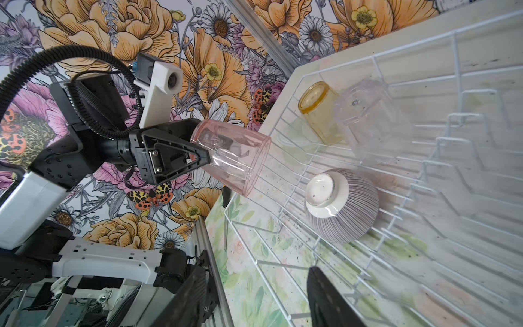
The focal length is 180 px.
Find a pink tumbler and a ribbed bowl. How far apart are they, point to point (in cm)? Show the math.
Pink tumbler: pixel (237, 147), depth ≈ 22.5 cm
Ribbed bowl: pixel (344, 227), depth ≈ 24.3 cm
Difference across the image ≈ 17.1 cm
Depth difference = 24.3 − 22.5 = 1.8 cm
Distance = √(difference across the image² + depth difference²) = √(17.1² + 1.8²) = 17.2 cm
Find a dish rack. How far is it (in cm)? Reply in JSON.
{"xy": [449, 219], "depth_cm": 21.0}
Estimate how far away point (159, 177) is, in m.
0.237
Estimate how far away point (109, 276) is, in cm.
39.8
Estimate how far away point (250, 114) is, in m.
0.790
